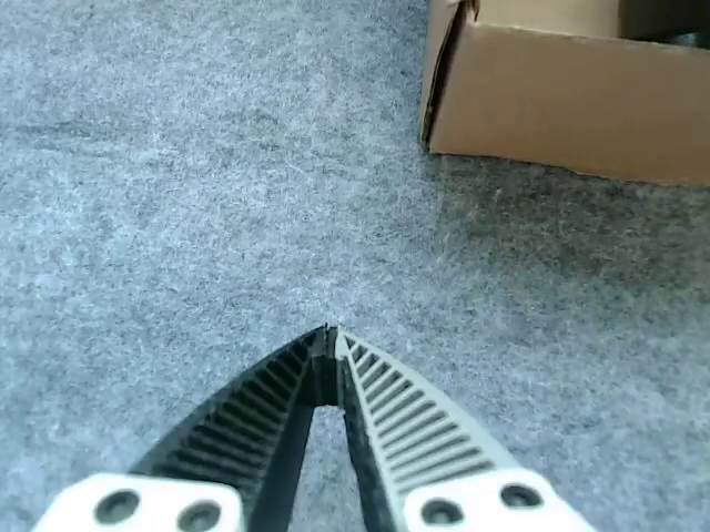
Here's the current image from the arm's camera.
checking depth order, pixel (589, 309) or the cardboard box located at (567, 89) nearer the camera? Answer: the cardboard box located at (567, 89)
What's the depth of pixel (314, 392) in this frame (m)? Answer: roughly 0.118 m
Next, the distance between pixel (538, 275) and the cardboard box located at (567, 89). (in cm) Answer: roughly 5.8 cm
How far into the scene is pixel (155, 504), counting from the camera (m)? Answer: roughly 0.071 m
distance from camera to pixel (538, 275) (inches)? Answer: roughly 6.1 in
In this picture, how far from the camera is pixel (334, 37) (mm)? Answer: roughly 178 mm
